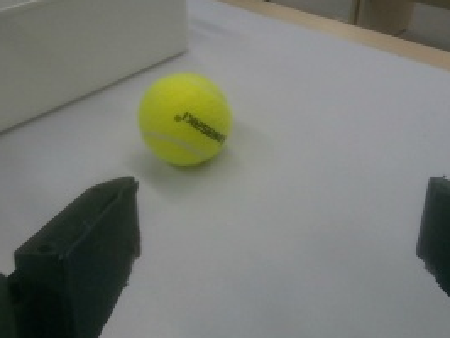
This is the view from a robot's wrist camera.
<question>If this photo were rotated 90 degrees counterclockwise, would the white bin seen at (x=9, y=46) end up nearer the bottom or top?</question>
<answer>Bottom.</answer>
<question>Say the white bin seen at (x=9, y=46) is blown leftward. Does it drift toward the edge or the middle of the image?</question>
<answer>The edge.</answer>
